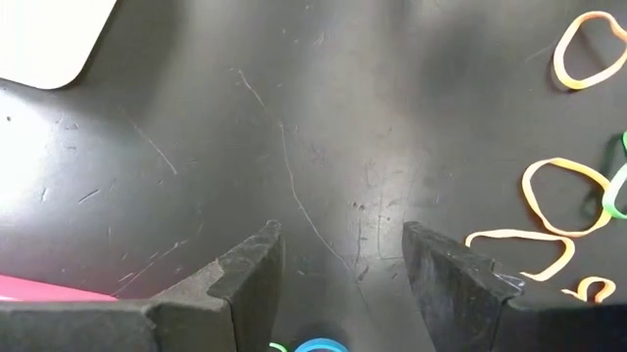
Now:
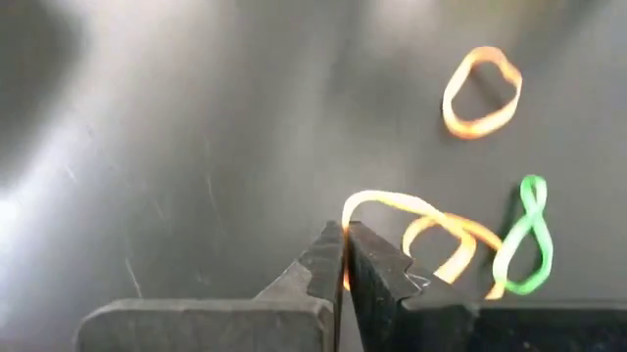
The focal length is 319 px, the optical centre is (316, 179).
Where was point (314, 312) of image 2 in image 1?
on the gripper
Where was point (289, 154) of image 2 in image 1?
[421, 104]
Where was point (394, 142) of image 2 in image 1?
[510, 95]
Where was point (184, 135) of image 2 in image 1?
[329, 85]
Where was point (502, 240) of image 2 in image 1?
[608, 178]
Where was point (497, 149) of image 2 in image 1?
[601, 103]
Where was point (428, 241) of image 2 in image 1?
[542, 178]
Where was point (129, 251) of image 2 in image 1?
[295, 181]
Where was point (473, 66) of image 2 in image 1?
[581, 27]
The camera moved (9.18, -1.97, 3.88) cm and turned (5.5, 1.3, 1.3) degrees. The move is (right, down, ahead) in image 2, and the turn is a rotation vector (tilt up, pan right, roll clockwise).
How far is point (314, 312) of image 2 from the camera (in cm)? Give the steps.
Same point in image 1: it moves with the camera, so can't triangulate
Depth by eye ≈ 3.5 cm
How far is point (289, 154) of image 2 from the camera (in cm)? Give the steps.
Same point in image 1: (421, 104)
Lens distortion: small
With the camera's turn undone = (421, 104) rotated by (-5.5, -1.3, -1.3) degrees = (410, 134)
Parallax in x = 410 - 289 = 121 px
Pixels from centre = 410 - 316 = 94 px
Depth = (focal length × move right - pixels from centre × move ahead) / parallax = (319 × 9.18 - 94 × 3.88) / 121 = (2928.42 - 364.72) / 121 = 2563.7 / 121 = 21.2 cm
